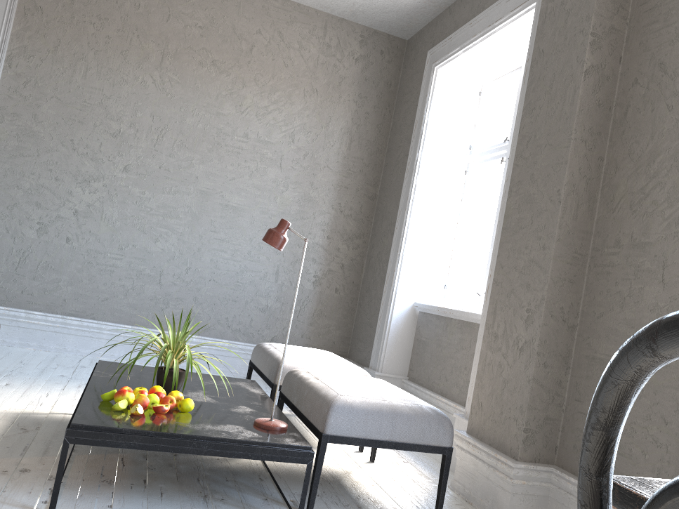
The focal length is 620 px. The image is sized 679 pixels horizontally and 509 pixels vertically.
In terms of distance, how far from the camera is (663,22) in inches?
104

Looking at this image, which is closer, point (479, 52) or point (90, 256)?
point (479, 52)

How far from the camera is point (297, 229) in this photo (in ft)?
18.1

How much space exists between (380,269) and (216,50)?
91.0 inches

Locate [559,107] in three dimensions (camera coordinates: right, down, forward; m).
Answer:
(1.04, -0.70, 2.90)

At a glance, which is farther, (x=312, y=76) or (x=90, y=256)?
(x=312, y=76)

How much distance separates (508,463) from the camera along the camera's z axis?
2666 millimetres

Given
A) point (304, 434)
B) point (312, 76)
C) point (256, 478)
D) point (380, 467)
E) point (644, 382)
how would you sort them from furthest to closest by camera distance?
point (312, 76) > point (304, 434) > point (380, 467) > point (256, 478) > point (644, 382)

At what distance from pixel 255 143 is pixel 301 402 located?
123 inches

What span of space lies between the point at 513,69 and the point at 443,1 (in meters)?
0.88

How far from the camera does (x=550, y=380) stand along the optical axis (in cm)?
273

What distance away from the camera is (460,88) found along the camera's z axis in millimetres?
5018

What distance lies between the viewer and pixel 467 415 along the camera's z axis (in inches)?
136

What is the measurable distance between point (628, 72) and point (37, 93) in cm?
424

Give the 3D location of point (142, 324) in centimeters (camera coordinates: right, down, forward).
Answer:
(-160, 57, 514)

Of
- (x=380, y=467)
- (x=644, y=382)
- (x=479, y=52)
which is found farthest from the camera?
(x=479, y=52)

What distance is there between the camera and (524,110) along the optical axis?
3205 mm

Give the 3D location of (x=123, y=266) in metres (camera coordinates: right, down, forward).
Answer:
(-1.74, 0.10, 5.10)

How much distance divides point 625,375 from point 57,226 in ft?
17.0

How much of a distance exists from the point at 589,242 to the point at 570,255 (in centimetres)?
12

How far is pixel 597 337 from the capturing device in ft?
8.68

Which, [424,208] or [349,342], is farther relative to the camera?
[349,342]

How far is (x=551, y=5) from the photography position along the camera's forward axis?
3.15 meters
